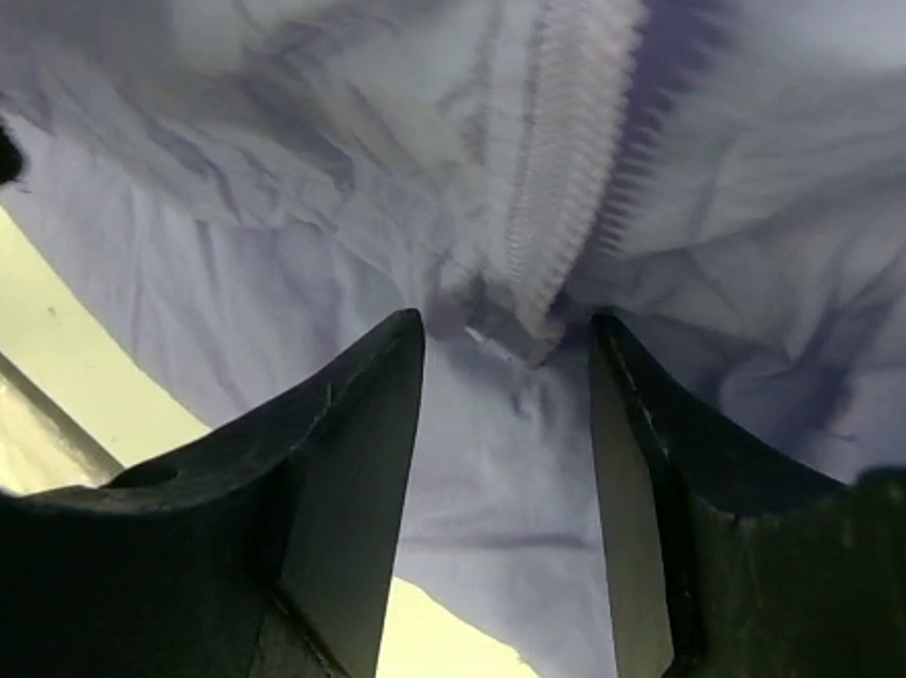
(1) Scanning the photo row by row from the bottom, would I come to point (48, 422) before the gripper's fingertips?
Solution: Yes.
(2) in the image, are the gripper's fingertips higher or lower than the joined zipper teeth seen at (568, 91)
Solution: The gripper's fingertips are lower in the image.
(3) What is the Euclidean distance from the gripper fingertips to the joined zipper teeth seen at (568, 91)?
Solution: Distance is 6.2 centimetres.
